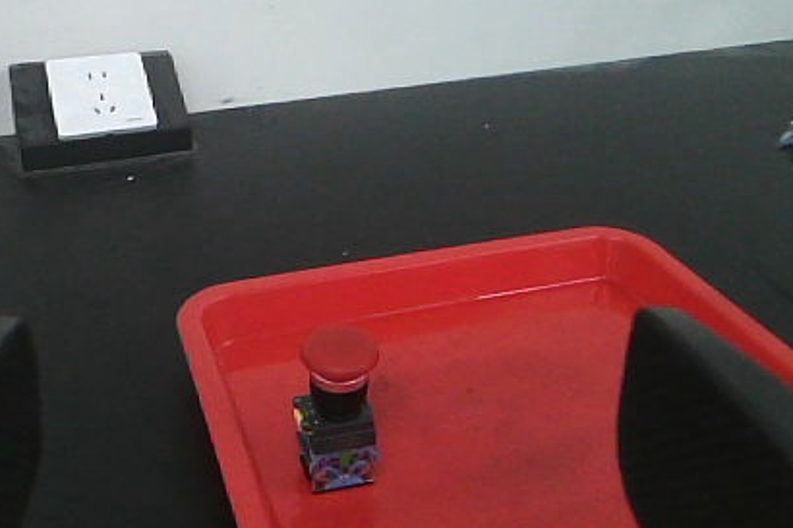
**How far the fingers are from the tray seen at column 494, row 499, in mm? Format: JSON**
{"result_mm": 398}

